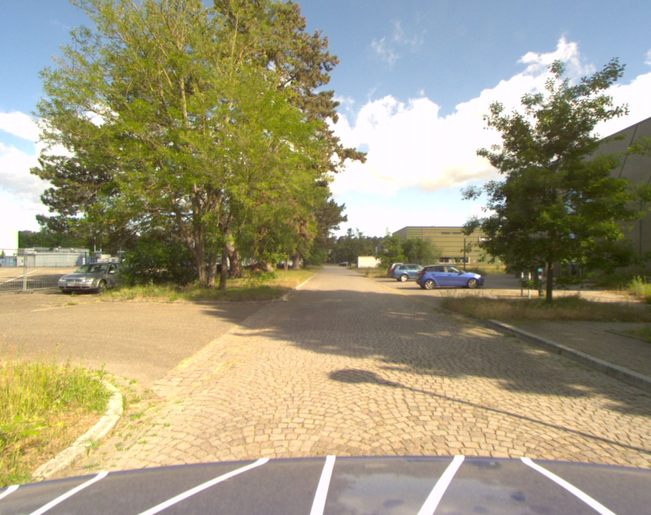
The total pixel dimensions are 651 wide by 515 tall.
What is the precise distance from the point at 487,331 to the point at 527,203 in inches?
150

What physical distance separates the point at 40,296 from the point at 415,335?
17.0 m

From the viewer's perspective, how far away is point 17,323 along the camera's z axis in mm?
10240

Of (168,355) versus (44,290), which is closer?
(168,355)

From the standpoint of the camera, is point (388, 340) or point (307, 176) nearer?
point (388, 340)

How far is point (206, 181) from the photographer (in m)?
14.2

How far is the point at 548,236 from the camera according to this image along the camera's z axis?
10.1 meters

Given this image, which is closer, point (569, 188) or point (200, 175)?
point (569, 188)

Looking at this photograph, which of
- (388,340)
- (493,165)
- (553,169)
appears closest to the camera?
(388,340)

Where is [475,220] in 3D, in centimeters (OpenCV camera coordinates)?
(489, -119, 1225)

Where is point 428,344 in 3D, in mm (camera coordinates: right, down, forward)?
(2102, 1769, 7636)

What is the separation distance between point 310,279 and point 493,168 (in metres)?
23.0

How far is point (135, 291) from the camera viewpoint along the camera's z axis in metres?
15.2

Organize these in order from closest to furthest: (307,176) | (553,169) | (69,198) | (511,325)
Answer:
(511,325)
(553,169)
(307,176)
(69,198)

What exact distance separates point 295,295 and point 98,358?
43.8 ft

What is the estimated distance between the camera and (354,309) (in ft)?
43.3

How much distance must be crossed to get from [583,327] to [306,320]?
23.1 ft

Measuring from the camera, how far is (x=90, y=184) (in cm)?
2153

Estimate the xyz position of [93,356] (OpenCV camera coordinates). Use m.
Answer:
(-4.15, 1.77, 6.84)

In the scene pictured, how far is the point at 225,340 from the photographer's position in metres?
8.29

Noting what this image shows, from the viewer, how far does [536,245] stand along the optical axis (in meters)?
10.4

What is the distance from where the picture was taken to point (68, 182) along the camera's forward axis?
1970 cm

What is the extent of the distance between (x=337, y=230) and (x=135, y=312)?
46.3 m
